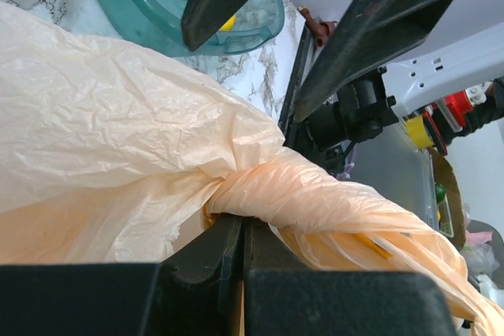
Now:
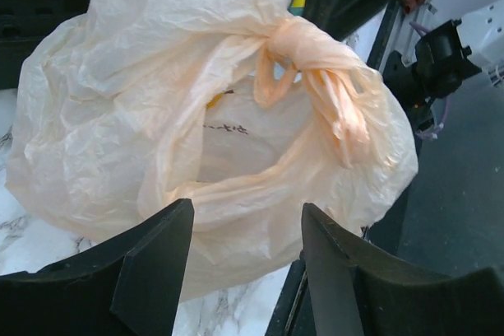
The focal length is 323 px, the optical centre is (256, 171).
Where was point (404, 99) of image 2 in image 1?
[324, 139]
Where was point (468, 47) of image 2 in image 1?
[392, 97]
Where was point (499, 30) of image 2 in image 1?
[421, 85]
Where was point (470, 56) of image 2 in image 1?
[394, 106]
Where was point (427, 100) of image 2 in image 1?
[344, 141]
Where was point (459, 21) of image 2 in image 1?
[384, 69]
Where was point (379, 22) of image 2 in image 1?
[295, 52]
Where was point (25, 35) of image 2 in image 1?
out of view
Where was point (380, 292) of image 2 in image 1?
on the gripper
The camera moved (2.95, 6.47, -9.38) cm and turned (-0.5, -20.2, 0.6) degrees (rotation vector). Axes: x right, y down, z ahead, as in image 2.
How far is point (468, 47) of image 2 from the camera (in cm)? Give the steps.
Same point in image 1: (392, 97)
Lens distortion: small
With the camera's turn undone = (392, 97) rotated by (0.5, 20.2, -0.6) degrees = (557, 72)
Parallax in x = 557 − 468 = 89 px
Pixels from centre = 557 − 256 = 301 px
Depth = (focal length × move right − pixels from centre × move ahead) / parallax = (323 × 2.95 − 301 × (-9.38)) / 89 = (952.85 − (-2823.38)) / 89 = 3776.23 / 89 = 42.4 cm
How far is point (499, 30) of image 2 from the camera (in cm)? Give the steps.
Same point in image 1: (421, 85)
Lens distortion: small
With the camera's turn undone = (421, 85) rotated by (0.5, 20.2, -0.6) degrees = (605, 52)
Parallax in x = 605 − 499 = 106 px
Pixels from centre = 605 − 256 = 349 px
Depth = (focal length × move right − pixels from centre × move ahead) / parallax = (323 × 2.95 − 349 × (-9.38)) / 106 = (952.85 − (-3273.62)) / 106 = 4226.47 / 106 = 39.9 cm
